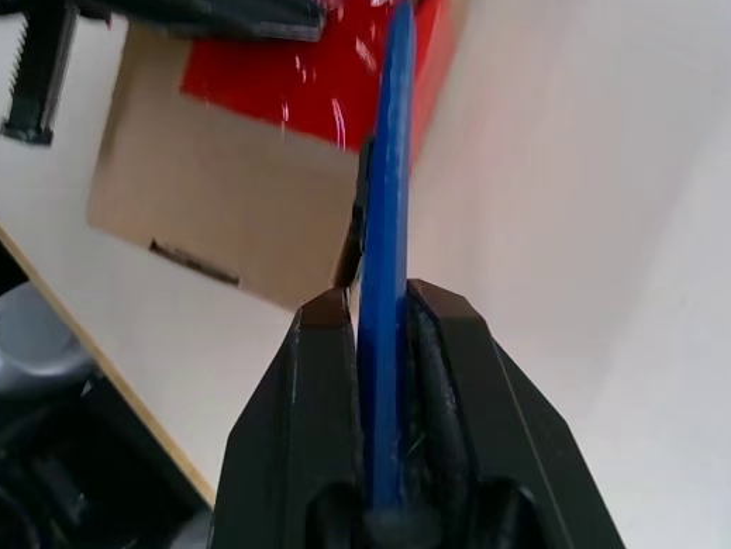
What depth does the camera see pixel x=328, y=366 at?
2.7 inches
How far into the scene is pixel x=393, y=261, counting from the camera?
3.4 inches
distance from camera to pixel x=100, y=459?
13.8 inches
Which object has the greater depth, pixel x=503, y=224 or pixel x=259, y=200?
pixel x=503, y=224
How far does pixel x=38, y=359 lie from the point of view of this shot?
13.8 inches
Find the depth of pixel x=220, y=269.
5.9 inches
